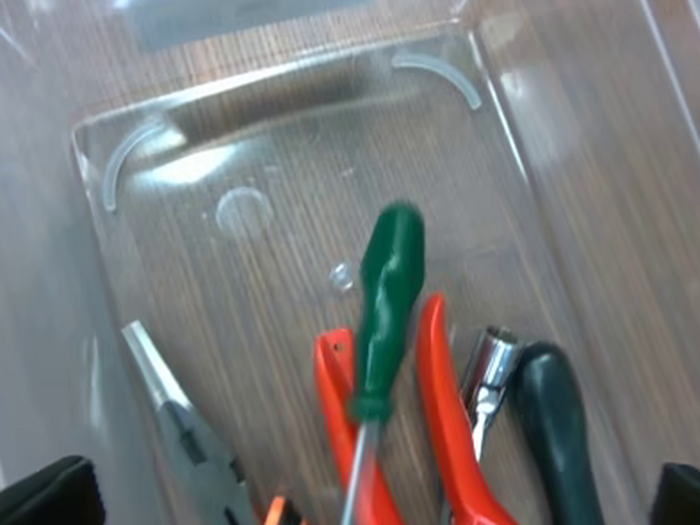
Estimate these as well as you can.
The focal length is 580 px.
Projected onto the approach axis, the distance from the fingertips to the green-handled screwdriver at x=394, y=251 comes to 4in.
